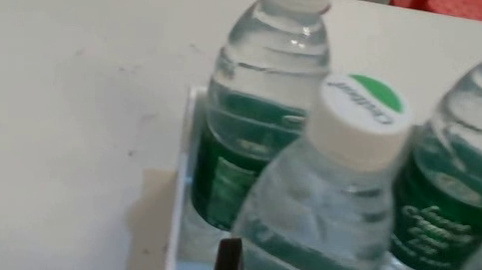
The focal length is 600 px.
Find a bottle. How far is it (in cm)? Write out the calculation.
Position in the image: (313, 225)
Opposite edges: (261, 174), (390, 228)
Size in pixels = √((390 − 261)² + (228 − 174)²) = 140 px
Physical size ≈ 4.9 cm
Depth = focal length × physical size / size in pixels = 600 × 4.9 / 140 = 21.0 cm
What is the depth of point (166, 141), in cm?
42.3
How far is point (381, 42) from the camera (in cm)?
57.6
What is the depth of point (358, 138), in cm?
17.9
